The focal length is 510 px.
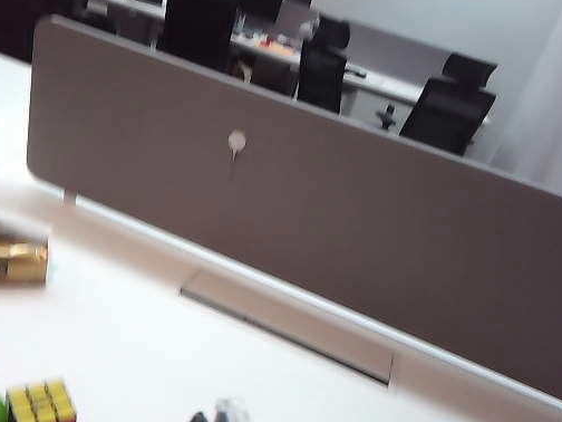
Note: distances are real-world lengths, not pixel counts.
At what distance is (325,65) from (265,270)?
2.244 meters

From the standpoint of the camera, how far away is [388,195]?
81.5cm

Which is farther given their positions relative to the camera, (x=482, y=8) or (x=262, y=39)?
(x=262, y=39)

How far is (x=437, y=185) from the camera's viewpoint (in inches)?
31.01

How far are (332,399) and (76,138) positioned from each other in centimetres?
65.0

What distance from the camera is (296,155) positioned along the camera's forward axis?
2.739 ft

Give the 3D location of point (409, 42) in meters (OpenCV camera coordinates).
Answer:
(0.999, -1.305, 4.041)

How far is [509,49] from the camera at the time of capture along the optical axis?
12.752 feet

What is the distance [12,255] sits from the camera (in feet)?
2.361

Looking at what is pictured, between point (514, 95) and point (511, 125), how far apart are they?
245 millimetres

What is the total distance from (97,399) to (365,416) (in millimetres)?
365

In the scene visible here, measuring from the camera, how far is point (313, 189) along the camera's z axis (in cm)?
84.7

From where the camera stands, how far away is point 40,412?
0.503 meters

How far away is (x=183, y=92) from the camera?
85.0cm

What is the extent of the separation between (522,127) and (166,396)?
11.724 feet

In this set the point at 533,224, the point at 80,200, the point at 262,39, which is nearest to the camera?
the point at 533,224

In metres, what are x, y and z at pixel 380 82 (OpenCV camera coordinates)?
(0.758, -0.980, 3.930)

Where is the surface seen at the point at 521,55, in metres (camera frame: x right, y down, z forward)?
(1.773, -1.148, 3.875)

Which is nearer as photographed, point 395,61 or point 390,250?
point 390,250

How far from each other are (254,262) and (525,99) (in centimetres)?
355.4

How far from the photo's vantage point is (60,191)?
3.400 ft

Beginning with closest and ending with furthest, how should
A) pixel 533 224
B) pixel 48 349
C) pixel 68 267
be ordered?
pixel 48 349, pixel 533 224, pixel 68 267

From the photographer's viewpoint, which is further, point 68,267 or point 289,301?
point 289,301
